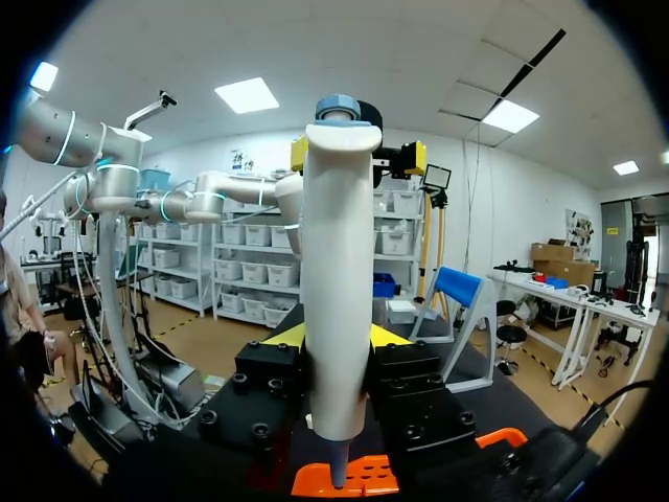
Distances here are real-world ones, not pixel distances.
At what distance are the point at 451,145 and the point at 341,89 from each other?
1.73 metres

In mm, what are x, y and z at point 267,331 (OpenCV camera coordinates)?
(-820, 988, 2286)

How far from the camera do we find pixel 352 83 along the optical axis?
1.77 meters

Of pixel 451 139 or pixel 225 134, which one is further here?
pixel 225 134

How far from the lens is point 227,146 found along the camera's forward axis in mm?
2863

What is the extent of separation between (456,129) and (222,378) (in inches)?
145.82

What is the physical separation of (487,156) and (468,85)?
151.1cm

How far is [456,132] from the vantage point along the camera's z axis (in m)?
2.43

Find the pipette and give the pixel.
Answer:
(341, 261)

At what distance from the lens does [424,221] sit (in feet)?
6.71

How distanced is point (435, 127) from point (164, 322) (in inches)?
166.65

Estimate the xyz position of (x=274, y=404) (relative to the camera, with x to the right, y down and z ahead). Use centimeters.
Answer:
(-2.0, 4.9, 5.2)

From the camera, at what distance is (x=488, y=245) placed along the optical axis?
8.489ft

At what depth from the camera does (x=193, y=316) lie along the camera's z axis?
2310 mm

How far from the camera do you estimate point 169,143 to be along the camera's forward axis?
274.1 cm

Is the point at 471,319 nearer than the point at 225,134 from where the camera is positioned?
Yes

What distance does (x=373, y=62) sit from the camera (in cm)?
141.2

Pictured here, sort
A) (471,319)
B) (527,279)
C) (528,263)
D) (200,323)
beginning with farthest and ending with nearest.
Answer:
(528,263) → (200,323) → (527,279) → (471,319)
